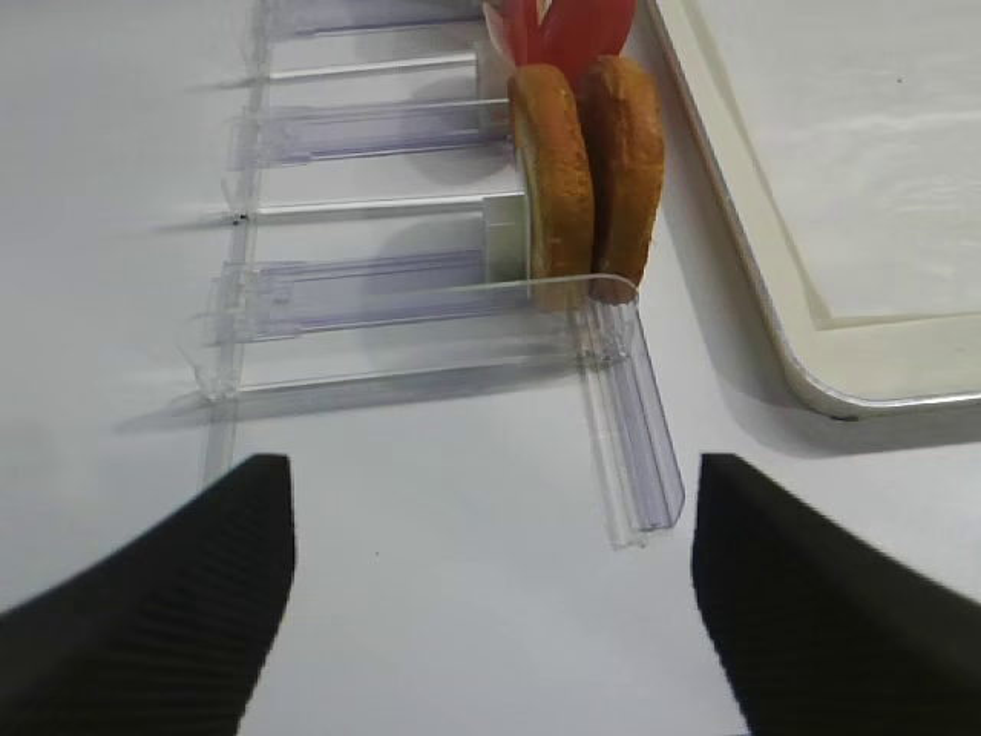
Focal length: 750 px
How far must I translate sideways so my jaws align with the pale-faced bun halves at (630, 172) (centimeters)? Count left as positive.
-4.9
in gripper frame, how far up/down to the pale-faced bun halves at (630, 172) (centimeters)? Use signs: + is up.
2.7
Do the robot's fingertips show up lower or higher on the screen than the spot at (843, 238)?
lower
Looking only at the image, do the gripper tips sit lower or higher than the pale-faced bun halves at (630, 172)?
lower
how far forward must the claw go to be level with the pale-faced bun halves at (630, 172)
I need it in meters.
0.160
